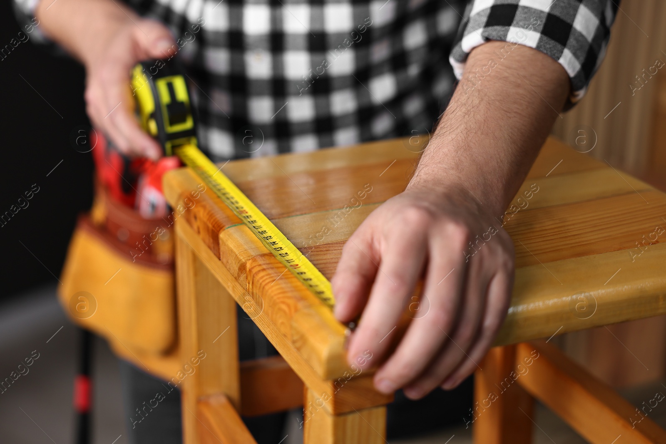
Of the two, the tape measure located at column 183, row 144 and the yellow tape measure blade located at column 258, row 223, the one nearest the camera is the yellow tape measure blade.
